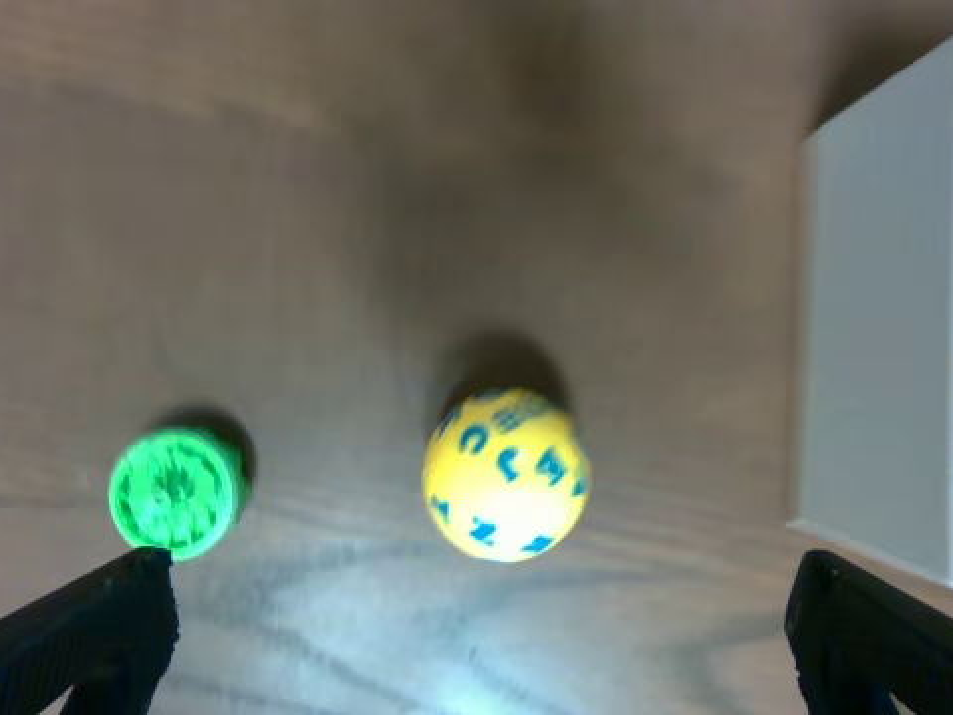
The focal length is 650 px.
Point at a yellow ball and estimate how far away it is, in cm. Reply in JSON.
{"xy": [505, 463], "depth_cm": 23.1}
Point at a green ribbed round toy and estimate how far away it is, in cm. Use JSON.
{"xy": [179, 489], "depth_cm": 26.0}
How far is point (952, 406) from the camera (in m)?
0.22
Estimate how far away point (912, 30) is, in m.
0.31
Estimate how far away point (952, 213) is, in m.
0.22
